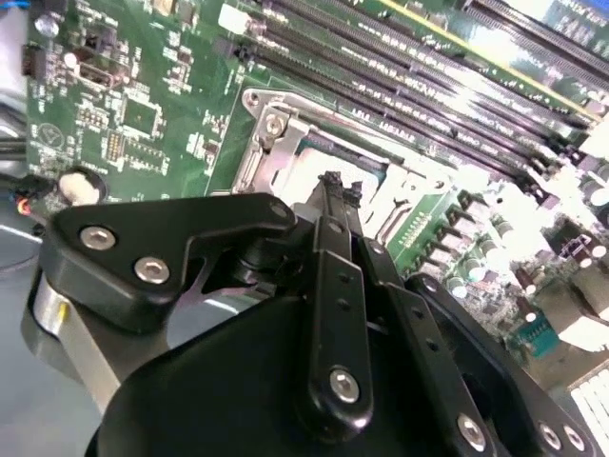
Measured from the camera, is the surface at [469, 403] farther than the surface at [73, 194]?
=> no
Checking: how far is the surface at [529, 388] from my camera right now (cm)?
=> 8.8
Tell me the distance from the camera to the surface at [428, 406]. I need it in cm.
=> 6.7
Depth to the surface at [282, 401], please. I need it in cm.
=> 6.3
